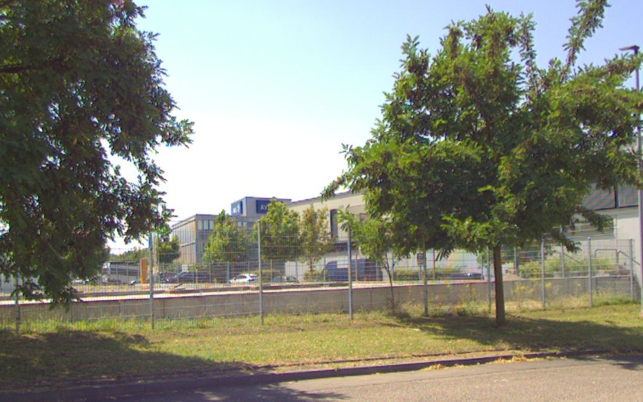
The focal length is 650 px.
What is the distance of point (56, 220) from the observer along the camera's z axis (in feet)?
27.6

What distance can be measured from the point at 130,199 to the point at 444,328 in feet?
26.8

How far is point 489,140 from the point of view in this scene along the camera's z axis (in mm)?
15404

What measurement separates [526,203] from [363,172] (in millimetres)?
3283

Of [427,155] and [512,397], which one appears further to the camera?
[427,155]

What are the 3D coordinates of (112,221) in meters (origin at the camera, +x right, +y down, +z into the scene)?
(-3.17, 0.29, 9.47)

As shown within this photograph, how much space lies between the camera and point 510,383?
942 cm

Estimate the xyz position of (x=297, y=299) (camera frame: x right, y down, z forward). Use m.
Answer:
(-0.61, 2.31, 15.67)

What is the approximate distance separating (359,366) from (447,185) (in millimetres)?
6154

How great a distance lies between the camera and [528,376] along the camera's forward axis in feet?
33.2

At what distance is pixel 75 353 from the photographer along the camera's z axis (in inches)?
362

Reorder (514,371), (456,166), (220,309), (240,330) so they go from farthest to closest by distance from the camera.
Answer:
(456,166)
(220,309)
(240,330)
(514,371)

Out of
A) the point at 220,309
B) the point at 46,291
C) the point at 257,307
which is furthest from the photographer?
the point at 220,309

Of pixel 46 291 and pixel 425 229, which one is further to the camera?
pixel 425 229

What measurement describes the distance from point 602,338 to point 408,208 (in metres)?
4.97

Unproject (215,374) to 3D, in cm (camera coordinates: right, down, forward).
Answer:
(-141, 222, 838)

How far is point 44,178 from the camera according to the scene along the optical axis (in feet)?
24.6

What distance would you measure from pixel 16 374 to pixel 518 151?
32.6 feet

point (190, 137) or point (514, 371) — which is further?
point (514, 371)

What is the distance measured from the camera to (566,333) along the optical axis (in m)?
15.0

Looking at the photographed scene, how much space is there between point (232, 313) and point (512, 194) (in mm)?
6399

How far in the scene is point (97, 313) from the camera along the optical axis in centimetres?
1234

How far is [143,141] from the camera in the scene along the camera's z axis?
717 cm
